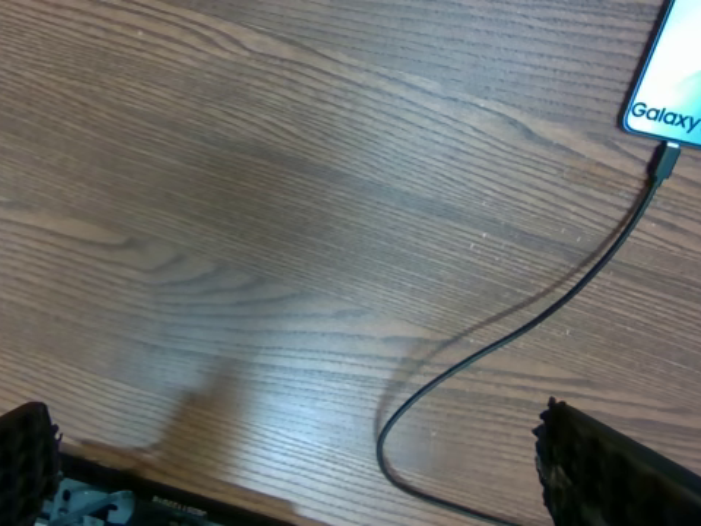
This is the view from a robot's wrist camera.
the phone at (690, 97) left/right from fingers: Right by 25.5 cm.
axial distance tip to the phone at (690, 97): 24.1 cm.
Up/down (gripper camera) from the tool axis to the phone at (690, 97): Up.
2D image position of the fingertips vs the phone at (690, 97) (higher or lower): Lower.
